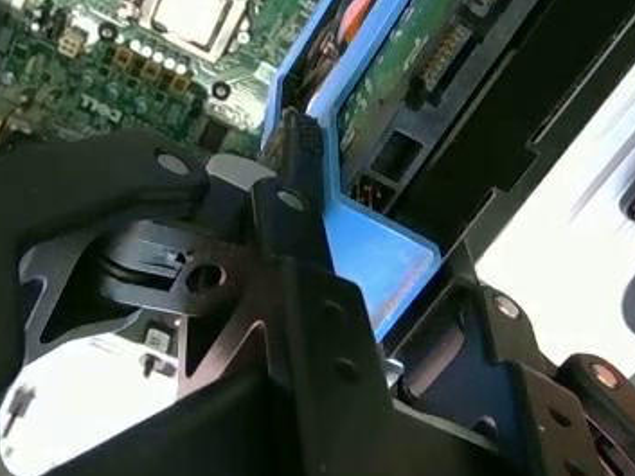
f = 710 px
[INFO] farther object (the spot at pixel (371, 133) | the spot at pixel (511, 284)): The spot at pixel (511, 284)
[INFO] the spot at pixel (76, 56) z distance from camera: 42.5 centimeters
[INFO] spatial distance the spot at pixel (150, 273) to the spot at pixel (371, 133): 5.8 centimeters
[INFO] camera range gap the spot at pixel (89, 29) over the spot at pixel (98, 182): 32.1 centimeters
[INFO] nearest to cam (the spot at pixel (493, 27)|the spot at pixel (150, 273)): The spot at pixel (150, 273)
